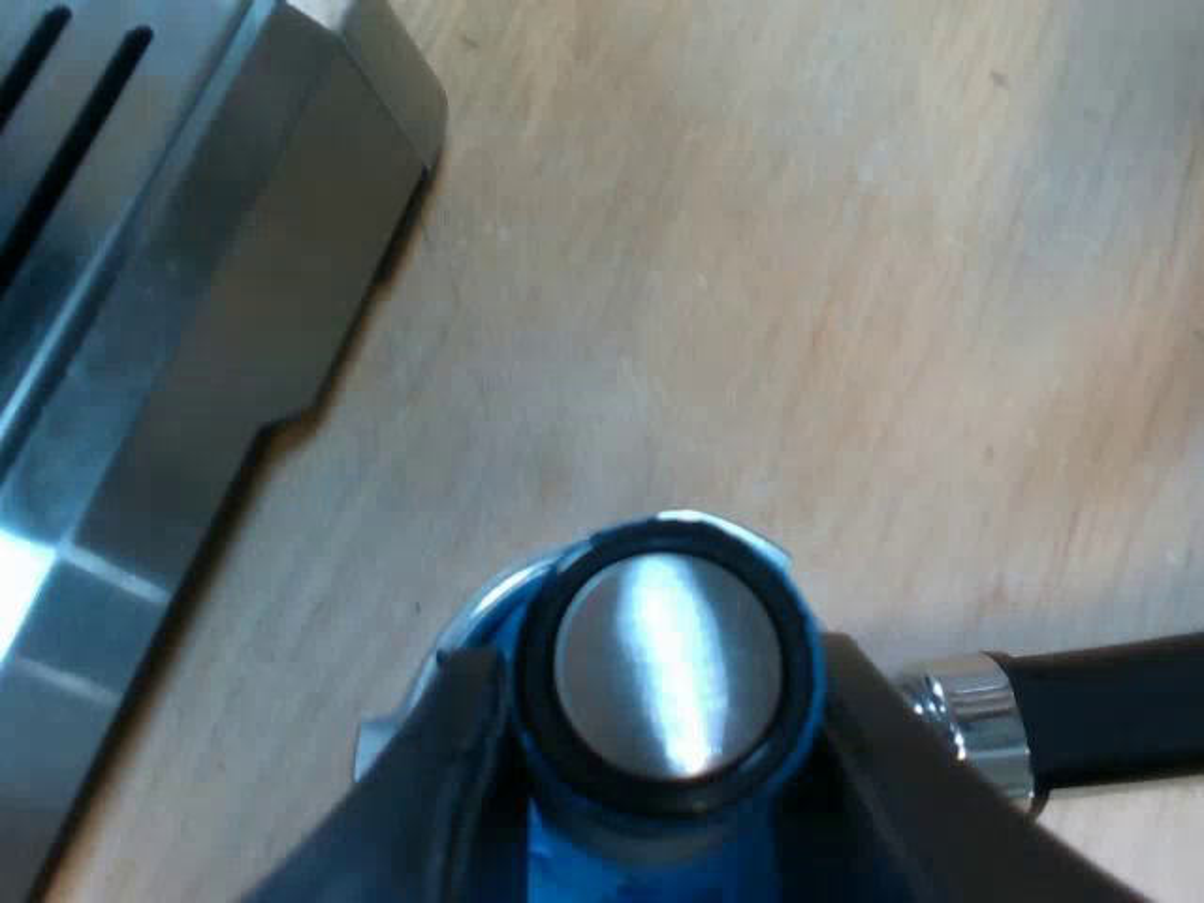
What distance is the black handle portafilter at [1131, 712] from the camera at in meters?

It's about 0.168 m away.

